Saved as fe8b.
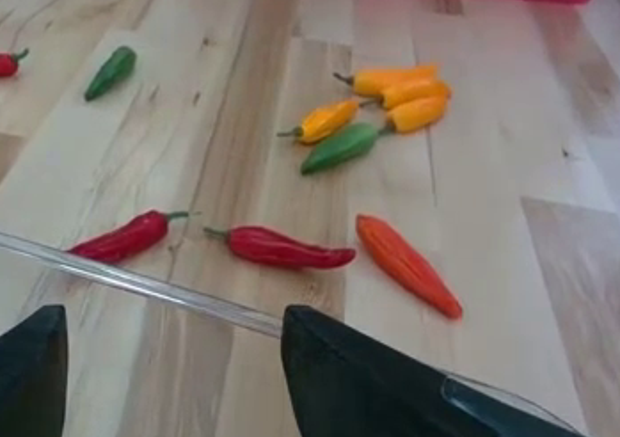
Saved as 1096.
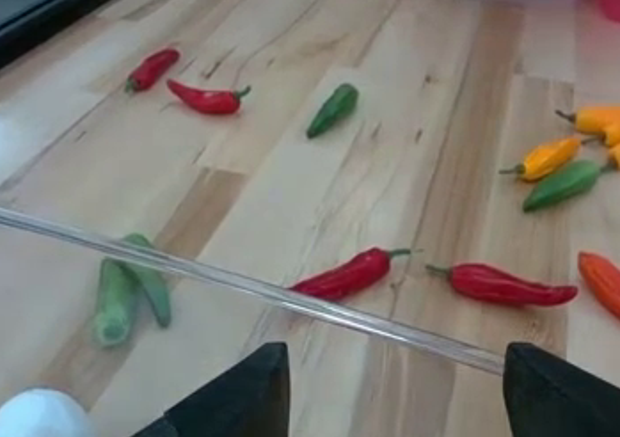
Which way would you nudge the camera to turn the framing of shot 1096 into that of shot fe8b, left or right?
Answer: right
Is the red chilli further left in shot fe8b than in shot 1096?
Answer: yes
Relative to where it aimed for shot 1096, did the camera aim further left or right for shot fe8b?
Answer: right
